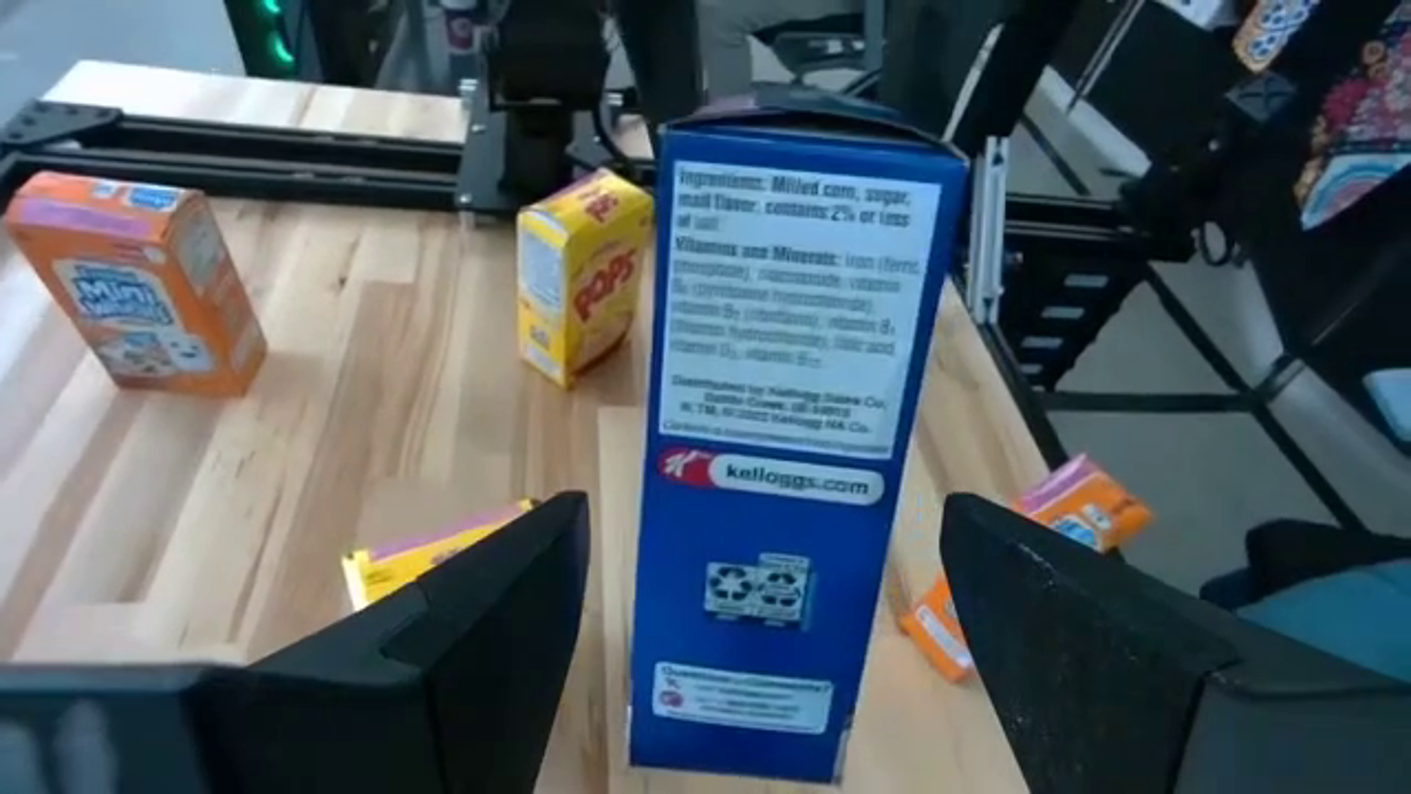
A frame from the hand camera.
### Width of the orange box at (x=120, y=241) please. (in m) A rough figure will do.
About 0.09 m.

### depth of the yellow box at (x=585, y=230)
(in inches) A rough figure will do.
Roughly 16 in.

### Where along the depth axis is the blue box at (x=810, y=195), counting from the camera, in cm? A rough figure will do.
Somewhere near 10 cm.

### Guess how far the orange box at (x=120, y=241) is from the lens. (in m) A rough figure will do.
The orange box at (x=120, y=241) sits about 0.34 m away.

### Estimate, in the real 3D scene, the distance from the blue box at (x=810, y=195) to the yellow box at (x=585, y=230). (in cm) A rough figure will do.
It comes to 32 cm.

